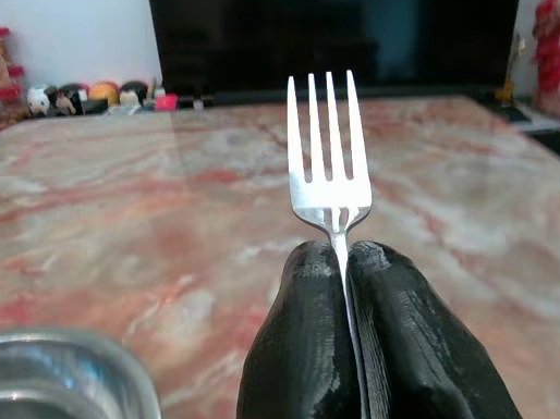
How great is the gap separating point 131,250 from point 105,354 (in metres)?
0.18

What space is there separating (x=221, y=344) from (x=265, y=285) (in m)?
0.06

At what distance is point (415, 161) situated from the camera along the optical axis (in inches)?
21.10

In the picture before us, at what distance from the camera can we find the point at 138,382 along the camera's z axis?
0.646 ft

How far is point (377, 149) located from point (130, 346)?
0.41m

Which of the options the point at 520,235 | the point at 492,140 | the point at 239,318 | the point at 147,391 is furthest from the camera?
the point at 492,140

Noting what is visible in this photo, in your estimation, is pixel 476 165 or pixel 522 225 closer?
pixel 522 225

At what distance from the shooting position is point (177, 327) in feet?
0.96

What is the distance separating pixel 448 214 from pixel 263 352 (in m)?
0.38

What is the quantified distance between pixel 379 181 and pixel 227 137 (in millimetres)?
284

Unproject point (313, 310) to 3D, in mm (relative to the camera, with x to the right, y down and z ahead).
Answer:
(5, 16, 68)

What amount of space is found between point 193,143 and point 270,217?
11.45 inches

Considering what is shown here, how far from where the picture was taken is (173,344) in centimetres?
27.9

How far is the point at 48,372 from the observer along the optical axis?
21.2 cm

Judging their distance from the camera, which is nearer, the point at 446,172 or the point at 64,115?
the point at 446,172

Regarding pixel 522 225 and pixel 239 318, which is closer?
pixel 239 318

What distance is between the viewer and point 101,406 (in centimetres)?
19.0

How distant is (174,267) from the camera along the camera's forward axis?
0.36 metres

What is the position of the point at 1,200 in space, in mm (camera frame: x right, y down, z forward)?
(-323, -10, 517)

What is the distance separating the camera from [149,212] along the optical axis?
45.5cm

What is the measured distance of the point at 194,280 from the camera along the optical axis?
0.34 metres

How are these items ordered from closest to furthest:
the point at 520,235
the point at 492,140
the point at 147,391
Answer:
the point at 147,391 → the point at 520,235 → the point at 492,140

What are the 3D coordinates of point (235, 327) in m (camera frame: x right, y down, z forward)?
(-0.030, 0.078, 0.289)
